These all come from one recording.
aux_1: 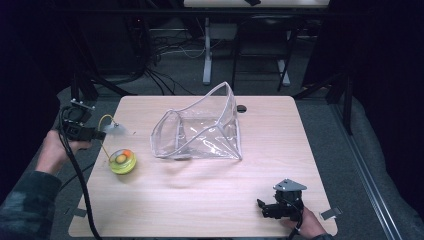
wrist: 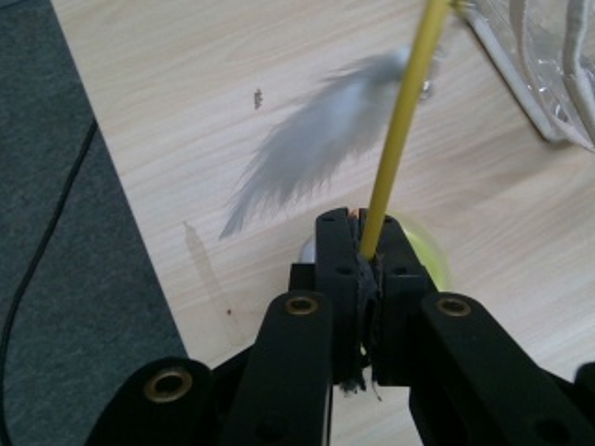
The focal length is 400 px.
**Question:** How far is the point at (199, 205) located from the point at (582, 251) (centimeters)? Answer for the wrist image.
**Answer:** 26.7 centimetres

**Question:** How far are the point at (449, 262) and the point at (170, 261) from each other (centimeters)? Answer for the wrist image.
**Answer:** 18.8 centimetres

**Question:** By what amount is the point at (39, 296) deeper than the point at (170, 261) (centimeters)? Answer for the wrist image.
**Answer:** 61.9 centimetres

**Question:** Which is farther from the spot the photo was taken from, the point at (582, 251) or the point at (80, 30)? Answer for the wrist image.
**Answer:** the point at (80, 30)

